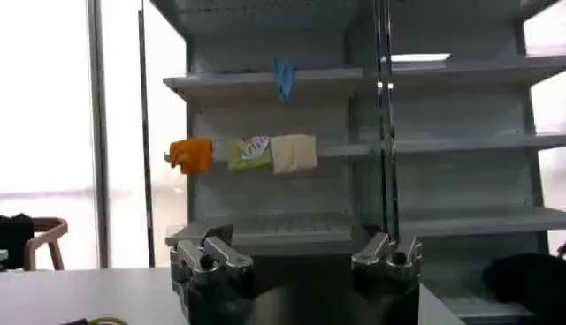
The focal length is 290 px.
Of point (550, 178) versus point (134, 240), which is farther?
point (134, 240)

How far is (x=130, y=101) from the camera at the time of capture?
1.901 metres

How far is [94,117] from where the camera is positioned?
190.7cm

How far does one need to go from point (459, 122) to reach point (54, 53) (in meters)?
2.581

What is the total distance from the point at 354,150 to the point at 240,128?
687mm

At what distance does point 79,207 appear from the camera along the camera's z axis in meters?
1.940

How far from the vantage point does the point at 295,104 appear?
1638 millimetres

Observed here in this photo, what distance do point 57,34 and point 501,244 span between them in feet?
9.842

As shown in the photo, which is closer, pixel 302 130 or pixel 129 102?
pixel 302 130

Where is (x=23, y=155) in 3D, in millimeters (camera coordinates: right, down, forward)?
(-1774, -83, 1956)

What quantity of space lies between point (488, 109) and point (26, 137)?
2896 mm

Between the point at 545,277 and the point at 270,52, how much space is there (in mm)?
1657

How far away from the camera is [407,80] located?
132.8 cm

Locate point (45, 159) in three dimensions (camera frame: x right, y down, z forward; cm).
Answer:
(-162.0, -5.9, 195.0)

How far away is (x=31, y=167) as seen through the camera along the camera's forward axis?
1955 mm

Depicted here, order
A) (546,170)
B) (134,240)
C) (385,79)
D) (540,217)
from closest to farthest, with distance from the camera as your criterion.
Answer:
(385,79)
(540,217)
(546,170)
(134,240)

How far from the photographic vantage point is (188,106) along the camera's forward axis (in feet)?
5.406

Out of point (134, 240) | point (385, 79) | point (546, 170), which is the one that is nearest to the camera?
point (385, 79)

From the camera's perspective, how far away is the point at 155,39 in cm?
128.0

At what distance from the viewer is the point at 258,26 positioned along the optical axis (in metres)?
1.564

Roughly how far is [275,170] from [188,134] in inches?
27.31

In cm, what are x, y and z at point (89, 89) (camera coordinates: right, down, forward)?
(-130.4, -52.0, 192.4)

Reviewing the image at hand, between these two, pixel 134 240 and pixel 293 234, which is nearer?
pixel 293 234
